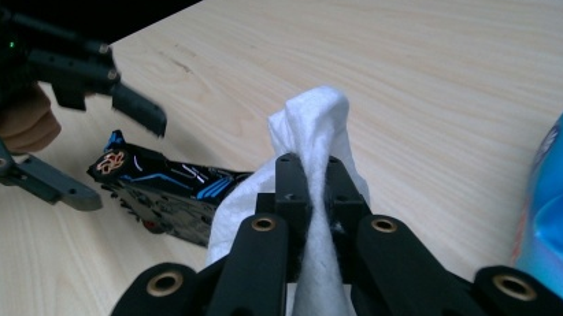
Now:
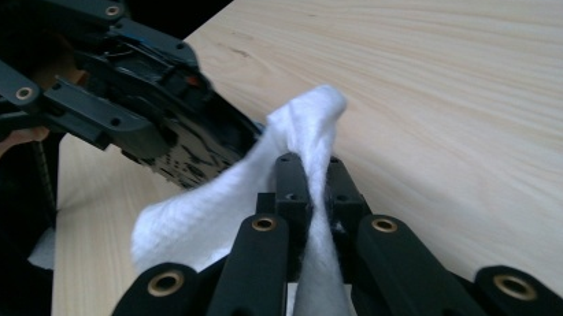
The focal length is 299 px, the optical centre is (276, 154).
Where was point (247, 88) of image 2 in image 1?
[187, 102]
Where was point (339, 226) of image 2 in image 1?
on the gripper
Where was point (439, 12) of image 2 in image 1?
[351, 69]
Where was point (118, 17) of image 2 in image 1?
moved
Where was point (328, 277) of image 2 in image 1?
moved
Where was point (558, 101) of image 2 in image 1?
[414, 151]
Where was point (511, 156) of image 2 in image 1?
[383, 186]
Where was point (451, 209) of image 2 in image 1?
hidden
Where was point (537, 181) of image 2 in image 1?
[395, 204]
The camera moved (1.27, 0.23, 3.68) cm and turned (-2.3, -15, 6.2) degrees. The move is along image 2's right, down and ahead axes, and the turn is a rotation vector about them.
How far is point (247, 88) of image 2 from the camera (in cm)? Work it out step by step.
Match in image 1: (187, 102)
Lens distortion: small
Corrected for the turn = (187, 102) rotated by (2.3, 15, -6.2) degrees = (262, 97)
Parallax in x = 262 − 247 = 15 px
Pixels from centre = 262 − 276 = -14 px
Depth = (focal length × move right − pixels from centre × move ahead) / parallax = (299 × 1.27 − (-14) × 3.68) / 15 = (379.73 − (-51.52)) / 15 = 431.25 / 15 = 28.8 cm
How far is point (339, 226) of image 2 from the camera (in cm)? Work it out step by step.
Match in image 1: it moves with the camera, so can't triangulate
Estimated depth ≈ 7.7 cm
